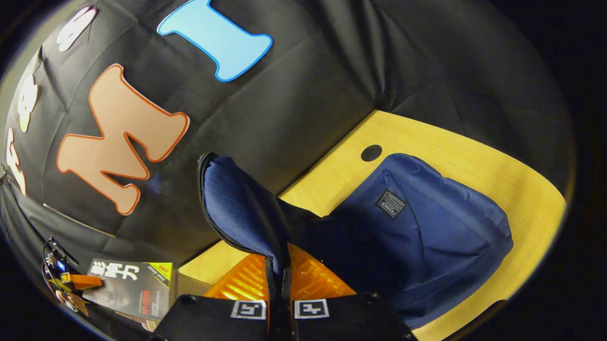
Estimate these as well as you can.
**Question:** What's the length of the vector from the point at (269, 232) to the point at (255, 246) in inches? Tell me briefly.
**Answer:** Roughly 0.6 inches in a straight line.

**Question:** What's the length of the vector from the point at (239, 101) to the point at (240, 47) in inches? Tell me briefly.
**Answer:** Roughly 6.1 inches in a straight line.

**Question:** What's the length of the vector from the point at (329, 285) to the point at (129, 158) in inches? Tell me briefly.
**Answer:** Roughly 20.4 inches in a straight line.

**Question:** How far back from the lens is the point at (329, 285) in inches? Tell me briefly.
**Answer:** The depth is 3.4 inches.

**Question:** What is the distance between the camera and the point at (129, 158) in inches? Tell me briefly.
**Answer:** Looks like 13.3 inches.

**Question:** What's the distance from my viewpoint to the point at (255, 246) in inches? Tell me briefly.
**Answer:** It's 4.3 inches away.

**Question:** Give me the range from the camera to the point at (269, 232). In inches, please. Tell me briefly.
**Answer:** Its depth is about 4.7 inches.

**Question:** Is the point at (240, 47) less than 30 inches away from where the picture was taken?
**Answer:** yes

